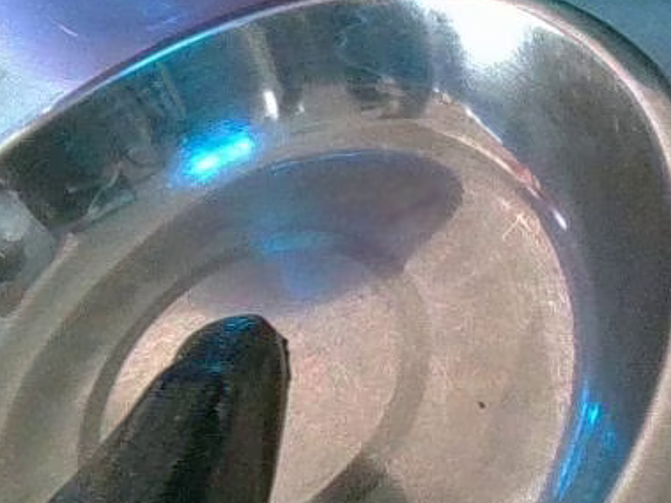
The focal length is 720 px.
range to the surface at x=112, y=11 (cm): 19
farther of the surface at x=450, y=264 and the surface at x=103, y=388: surface at x=103, y=388
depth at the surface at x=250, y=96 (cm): 18
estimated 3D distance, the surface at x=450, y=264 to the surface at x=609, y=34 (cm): 5
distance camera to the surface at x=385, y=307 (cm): 14
